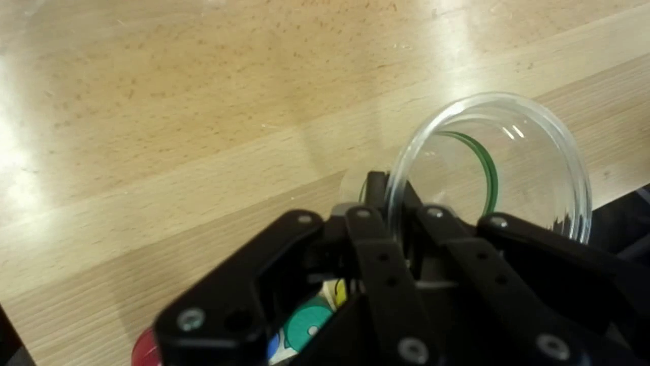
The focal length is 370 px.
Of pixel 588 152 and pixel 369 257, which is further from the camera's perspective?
pixel 588 152

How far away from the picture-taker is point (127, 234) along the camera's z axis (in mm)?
244

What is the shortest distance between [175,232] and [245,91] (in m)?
0.106

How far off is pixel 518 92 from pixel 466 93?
50mm

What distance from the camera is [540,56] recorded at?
0.311m

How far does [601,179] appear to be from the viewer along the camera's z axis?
1.149 feet

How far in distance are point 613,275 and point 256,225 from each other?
21.1cm

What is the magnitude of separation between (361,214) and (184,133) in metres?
0.163

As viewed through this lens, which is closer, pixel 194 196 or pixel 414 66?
pixel 194 196

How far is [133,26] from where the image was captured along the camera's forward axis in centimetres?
22.7

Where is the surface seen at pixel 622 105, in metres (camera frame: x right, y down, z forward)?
(0.272, -0.073, 0.344)

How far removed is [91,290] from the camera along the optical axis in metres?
0.243

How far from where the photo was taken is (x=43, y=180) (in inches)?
8.92

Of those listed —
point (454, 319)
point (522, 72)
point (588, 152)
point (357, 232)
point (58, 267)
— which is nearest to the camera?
point (454, 319)

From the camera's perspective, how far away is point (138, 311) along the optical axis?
0.831ft

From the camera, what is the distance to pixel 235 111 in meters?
0.251

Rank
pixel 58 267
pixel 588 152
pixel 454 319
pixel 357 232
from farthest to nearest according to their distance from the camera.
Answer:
pixel 588 152 > pixel 58 267 > pixel 357 232 > pixel 454 319

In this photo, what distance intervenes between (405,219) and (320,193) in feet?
0.460

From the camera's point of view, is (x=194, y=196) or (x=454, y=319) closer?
(x=454, y=319)

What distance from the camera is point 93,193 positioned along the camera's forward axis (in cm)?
23.5

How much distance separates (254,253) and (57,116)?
19.4 centimetres

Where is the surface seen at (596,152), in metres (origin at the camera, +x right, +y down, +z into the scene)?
(0.249, -0.030, 0.344)

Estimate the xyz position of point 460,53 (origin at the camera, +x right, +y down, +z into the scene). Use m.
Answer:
(0.105, -0.102, 0.290)
